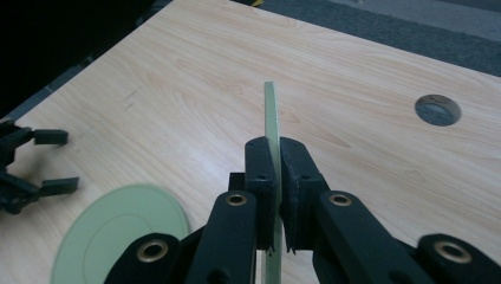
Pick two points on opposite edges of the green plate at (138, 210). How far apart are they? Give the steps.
Physical size ≈ 15.0 cm
Edge pixels: (53, 267), (175, 198)
Size in pixels = √((175 - 53)² + (267 - 198)²) = 140 px
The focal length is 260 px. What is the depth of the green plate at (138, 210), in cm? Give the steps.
Depth = focal length × physical size / size in pixels = 260 × 15.0 / 140 = 27.9 cm
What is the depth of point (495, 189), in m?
0.257
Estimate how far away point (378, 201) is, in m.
0.270
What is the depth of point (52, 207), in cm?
33.7
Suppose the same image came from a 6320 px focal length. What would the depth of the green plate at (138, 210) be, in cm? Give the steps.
Depth = focal length × physical size / size in pixels = 6320 × 15.0 / 140 = 677.1 cm
